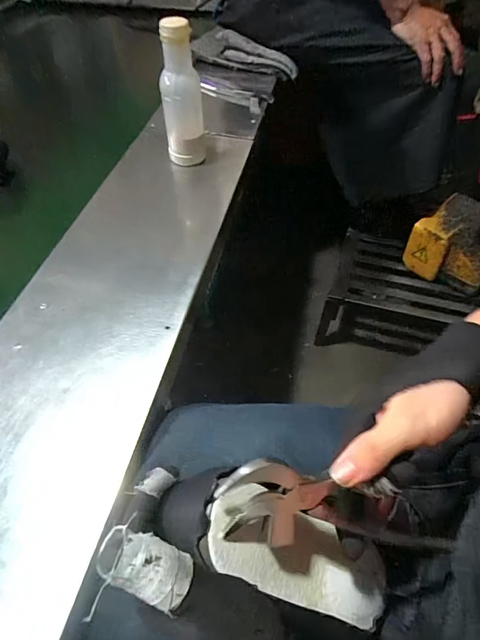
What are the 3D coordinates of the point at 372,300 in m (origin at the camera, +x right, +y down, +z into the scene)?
(0.380, -0.057, 1.093)

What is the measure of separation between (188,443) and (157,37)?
532 mm

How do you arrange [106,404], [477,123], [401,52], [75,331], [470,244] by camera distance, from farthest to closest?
1. [477,123]
2. [470,244]
3. [401,52]
4. [75,331]
5. [106,404]

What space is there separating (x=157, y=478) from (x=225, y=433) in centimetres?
14.1

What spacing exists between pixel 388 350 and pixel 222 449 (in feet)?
3.324

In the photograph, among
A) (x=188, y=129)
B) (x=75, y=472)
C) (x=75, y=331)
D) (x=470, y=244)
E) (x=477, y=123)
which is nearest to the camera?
(x=75, y=472)

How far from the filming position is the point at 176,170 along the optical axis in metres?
0.669

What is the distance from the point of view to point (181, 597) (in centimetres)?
18.6

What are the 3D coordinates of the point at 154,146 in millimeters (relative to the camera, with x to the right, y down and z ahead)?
(-143, -293, 640)

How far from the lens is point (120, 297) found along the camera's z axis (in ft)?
1.602

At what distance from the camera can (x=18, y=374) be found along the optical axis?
0.423 metres

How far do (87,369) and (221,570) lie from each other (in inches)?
10.72

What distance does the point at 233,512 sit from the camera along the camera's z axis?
0.240m

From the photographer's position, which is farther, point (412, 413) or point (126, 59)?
point (126, 59)

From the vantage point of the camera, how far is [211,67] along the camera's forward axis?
0.916 metres

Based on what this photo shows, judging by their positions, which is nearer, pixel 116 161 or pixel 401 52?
pixel 116 161

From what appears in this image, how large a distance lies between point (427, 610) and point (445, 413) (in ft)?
0.784

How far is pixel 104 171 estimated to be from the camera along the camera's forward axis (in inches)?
26.97

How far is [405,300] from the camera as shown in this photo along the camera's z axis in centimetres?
108.0

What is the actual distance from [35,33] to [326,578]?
0.767 m

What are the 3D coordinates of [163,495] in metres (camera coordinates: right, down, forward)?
(-0.051, 0.118, 0.255)

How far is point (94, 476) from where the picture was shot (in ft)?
1.187

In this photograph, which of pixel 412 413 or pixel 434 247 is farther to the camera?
pixel 434 247
